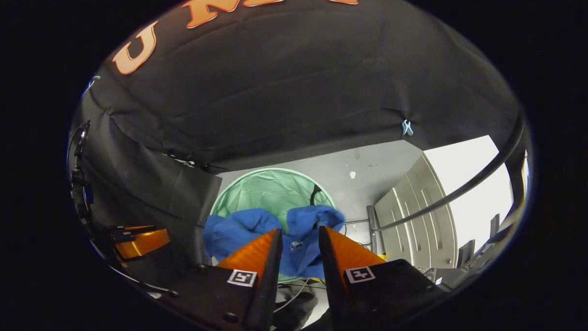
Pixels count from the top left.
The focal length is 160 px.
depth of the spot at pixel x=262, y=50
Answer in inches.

15.8 in.

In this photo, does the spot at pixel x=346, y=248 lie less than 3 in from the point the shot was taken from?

No.

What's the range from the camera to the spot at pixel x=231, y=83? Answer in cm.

50.2 cm.

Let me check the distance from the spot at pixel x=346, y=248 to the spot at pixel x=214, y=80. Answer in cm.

68.5 cm.

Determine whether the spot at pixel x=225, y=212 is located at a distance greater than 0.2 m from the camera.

Yes.

